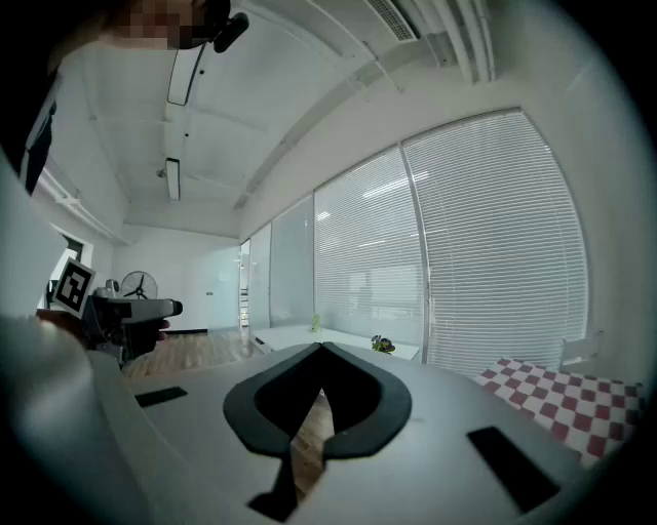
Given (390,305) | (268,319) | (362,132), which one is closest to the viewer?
(390,305)

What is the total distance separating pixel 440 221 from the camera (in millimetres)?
808

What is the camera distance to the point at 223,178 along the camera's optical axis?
8.404ft

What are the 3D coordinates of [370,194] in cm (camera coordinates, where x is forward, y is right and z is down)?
(115.8, 32.9, -55.4)

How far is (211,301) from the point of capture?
284.6 cm

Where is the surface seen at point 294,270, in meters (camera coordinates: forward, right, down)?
(1.806, -0.412, 0.081)

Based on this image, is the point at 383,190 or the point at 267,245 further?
the point at 267,245

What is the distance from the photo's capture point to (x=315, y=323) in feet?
4.192

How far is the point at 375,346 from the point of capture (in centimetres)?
66.0

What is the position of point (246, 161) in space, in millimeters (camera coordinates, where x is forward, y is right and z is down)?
(2279, -1459, -1818)

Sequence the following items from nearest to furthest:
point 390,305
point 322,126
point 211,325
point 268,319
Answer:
point 390,305, point 322,126, point 268,319, point 211,325

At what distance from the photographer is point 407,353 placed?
76.2cm

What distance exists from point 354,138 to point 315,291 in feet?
5.159

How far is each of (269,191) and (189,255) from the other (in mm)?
2289

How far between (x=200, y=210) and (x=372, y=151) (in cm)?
384.1

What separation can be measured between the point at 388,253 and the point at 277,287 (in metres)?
1.569

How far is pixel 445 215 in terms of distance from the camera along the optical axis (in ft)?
2.592

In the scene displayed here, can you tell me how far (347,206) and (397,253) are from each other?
61.4 cm

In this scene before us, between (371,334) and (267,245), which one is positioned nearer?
(371,334)

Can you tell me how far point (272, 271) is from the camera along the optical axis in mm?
2201

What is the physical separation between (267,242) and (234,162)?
1.647m

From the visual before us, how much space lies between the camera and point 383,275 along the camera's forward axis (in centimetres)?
106.1

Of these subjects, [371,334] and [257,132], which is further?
[257,132]
